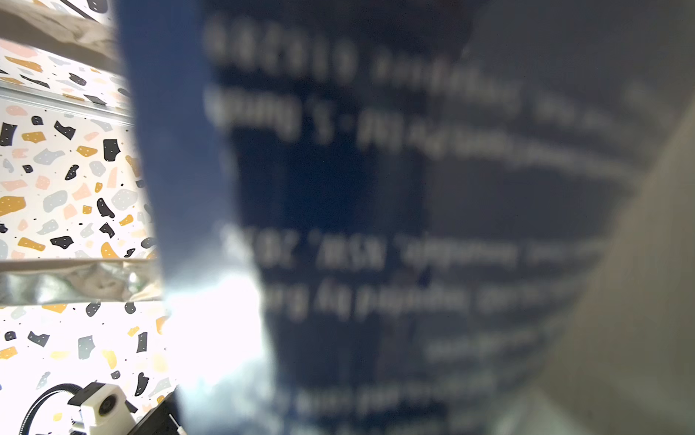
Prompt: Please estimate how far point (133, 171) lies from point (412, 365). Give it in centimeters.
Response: roughly 90.4 centimeters

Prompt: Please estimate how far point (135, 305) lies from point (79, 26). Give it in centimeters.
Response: roughly 76.4 centimeters

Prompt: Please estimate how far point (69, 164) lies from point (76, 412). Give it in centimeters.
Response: roughly 61.8 centimeters

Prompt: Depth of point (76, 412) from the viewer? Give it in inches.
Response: roughly 12.3 inches

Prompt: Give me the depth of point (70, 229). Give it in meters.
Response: roughly 0.644 meters

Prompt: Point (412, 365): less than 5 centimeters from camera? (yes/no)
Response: no

